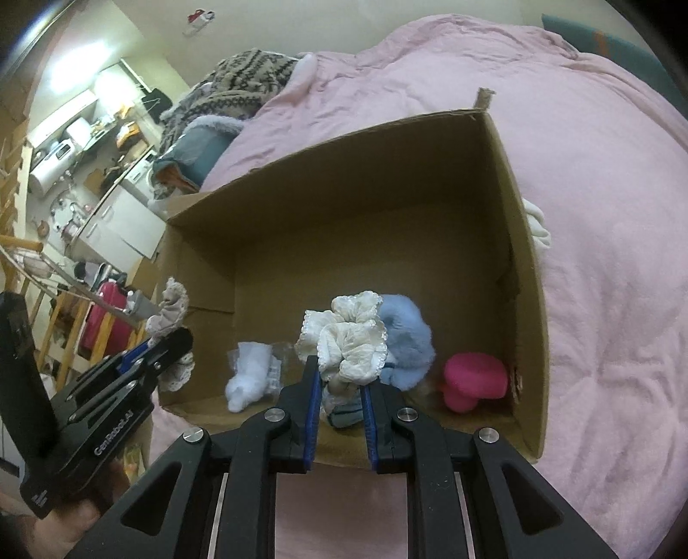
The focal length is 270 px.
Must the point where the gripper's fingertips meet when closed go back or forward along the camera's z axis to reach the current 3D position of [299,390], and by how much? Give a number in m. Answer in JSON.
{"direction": "back", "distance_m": 0.034}

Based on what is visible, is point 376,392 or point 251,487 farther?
point 376,392

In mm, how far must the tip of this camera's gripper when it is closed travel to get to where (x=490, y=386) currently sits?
97

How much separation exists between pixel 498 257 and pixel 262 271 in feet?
0.758

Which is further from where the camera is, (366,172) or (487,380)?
(366,172)

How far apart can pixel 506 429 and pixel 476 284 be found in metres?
0.112

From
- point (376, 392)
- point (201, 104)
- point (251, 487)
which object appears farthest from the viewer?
point (201, 104)

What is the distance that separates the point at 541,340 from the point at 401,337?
0.272 ft

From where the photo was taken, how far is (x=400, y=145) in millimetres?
141

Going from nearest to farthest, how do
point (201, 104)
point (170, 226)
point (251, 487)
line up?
point (251, 487) → point (170, 226) → point (201, 104)

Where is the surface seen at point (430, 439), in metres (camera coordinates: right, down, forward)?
(0.026, 0.041, 0.066)

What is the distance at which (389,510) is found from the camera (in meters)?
0.148

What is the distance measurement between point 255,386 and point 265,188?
0.553 ft

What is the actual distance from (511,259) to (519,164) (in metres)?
0.229

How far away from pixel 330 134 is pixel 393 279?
1.448 feet

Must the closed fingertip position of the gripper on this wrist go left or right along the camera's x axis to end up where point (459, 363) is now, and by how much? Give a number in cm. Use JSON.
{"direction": "right", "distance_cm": 7.8}

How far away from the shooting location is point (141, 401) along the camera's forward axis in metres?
0.103

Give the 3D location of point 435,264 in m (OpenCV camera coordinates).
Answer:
(0.076, -0.027, 0.206)

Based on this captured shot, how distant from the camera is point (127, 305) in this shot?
125.0 centimetres

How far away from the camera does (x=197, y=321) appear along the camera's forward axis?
243mm

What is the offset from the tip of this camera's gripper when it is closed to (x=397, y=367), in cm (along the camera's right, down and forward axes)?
(3.4, 0.7, 3.1)

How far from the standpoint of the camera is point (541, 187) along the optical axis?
220 millimetres

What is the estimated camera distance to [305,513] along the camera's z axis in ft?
0.554

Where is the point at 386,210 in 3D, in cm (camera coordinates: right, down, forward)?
(4.0, -7.9, 22.9)

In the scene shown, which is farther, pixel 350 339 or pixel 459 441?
pixel 350 339

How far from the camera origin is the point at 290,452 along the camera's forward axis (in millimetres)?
68

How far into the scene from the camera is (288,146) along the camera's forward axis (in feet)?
1.663
